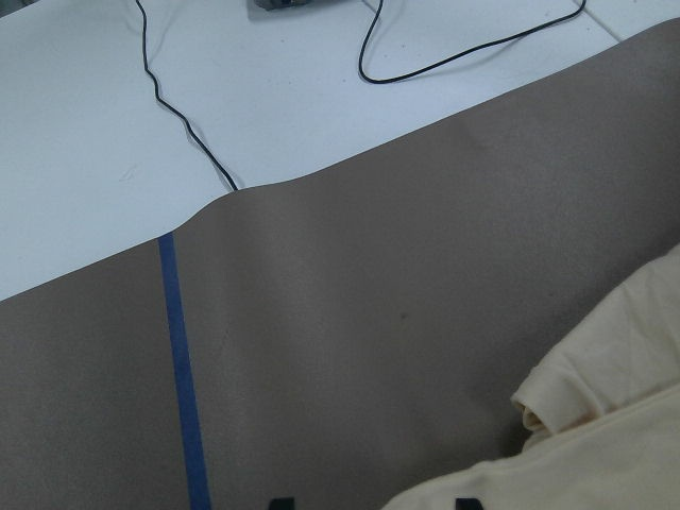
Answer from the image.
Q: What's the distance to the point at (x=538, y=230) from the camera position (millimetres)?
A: Approximately 258 mm.
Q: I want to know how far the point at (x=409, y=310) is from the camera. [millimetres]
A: The point at (x=409, y=310) sits about 253 mm away.
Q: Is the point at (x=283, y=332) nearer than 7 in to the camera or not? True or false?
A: False
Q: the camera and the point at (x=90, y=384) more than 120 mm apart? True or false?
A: True
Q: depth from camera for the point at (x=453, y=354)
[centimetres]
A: Close to 23.6 cm.
